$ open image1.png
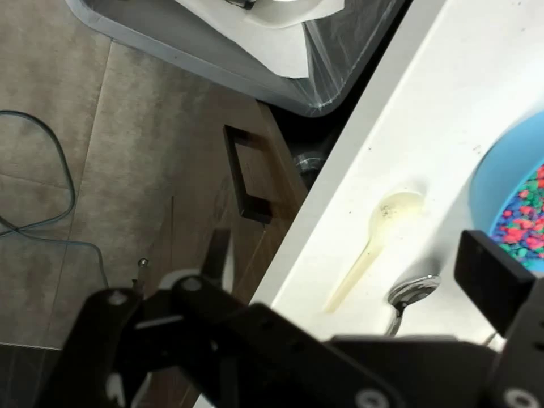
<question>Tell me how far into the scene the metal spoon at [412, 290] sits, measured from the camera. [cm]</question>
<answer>37 cm</answer>
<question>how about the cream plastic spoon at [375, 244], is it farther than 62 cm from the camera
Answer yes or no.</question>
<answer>No</answer>
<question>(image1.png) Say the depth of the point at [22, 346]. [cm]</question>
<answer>155 cm</answer>
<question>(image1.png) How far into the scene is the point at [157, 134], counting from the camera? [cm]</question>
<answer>117 cm</answer>
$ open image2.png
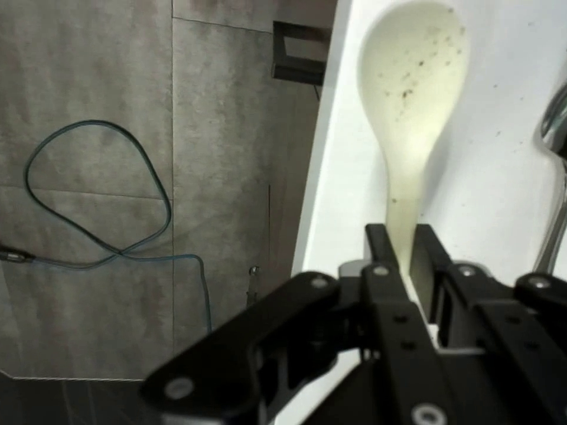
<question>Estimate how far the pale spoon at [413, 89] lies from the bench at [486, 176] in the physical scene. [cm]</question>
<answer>9 cm</answer>
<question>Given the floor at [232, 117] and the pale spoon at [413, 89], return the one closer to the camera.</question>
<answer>The pale spoon</answer>
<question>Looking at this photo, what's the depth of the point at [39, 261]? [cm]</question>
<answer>129 cm</answer>
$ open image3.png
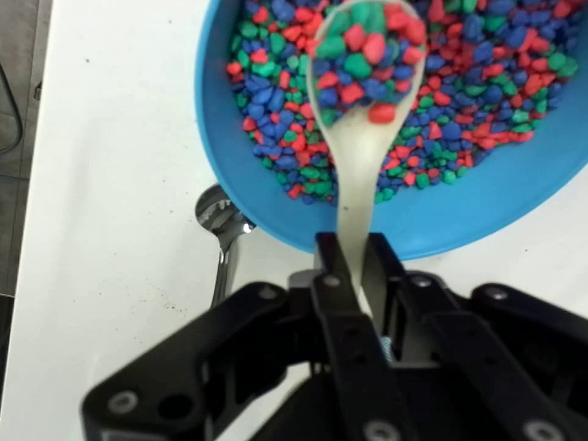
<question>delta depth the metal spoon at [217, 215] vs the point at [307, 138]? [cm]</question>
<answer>6 cm</answer>
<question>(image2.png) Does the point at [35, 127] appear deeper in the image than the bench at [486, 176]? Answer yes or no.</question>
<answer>Yes</answer>
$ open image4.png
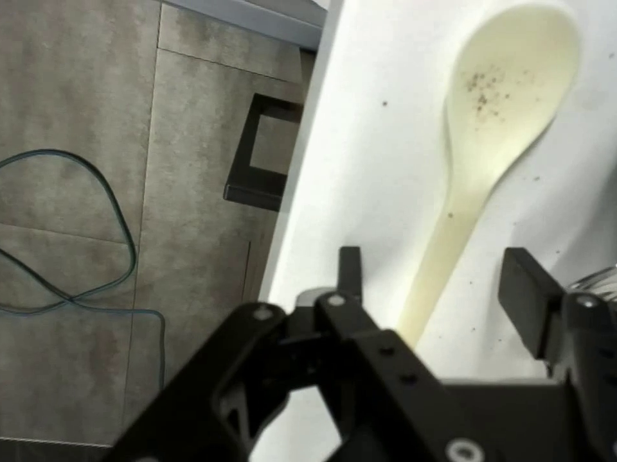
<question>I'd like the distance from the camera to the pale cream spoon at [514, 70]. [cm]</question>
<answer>14 cm</answer>
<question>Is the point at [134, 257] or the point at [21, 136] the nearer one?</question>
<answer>The point at [21, 136]</answer>
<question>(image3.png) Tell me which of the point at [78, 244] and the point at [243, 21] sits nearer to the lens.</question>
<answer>The point at [243, 21]</answer>
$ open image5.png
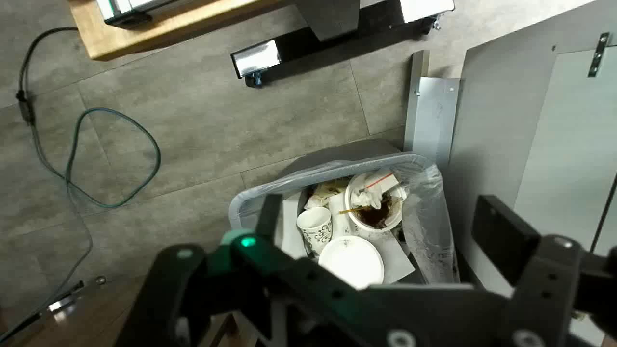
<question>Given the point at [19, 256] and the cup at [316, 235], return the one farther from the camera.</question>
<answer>The point at [19, 256]</answer>
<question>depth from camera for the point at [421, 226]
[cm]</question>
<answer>68 cm</answer>
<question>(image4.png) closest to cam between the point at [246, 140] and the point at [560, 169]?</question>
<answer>The point at [560, 169]</answer>
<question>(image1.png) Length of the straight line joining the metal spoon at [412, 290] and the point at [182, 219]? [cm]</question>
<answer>75 cm</answer>
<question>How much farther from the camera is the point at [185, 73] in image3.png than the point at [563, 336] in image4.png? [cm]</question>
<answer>12 cm</answer>
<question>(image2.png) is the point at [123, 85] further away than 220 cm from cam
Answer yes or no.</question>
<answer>No</answer>
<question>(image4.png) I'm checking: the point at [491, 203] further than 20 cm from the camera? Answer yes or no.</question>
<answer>No</answer>
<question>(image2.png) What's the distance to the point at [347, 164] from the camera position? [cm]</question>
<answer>21 cm</answer>
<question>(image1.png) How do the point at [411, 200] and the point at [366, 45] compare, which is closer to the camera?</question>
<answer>The point at [411, 200]</answer>
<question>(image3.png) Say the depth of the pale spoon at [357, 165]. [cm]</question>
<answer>15 cm</answer>
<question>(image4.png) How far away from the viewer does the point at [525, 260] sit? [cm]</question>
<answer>15 cm</answer>
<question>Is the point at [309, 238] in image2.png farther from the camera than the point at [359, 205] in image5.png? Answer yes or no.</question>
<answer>No</answer>
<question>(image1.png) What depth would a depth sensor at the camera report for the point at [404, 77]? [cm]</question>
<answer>27 cm</answer>
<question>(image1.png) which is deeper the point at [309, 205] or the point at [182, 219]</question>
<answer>The point at [182, 219]</answer>
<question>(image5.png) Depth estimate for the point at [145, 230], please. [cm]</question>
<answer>133 cm</answer>
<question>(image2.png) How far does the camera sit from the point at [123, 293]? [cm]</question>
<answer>136 cm</answer>
